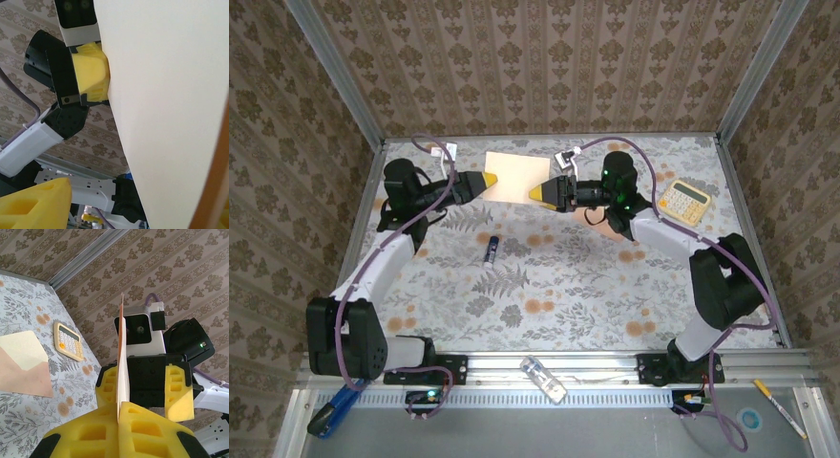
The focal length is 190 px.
lens-to-pixel [94, 243] distance: 78.4 centimetres
lens-to-envelope at [17, 369] distance: 43.6 centimetres
lens-to-pixel [139, 241] distance: 76.7 centimetres
lens-to-pixel [159, 389] distance: 23.6 centimetres
lens-to-yellow calculator at [69, 342] distance: 65.6 centimetres
lens-to-pixel [89, 348] distance: 81.9 centimetres
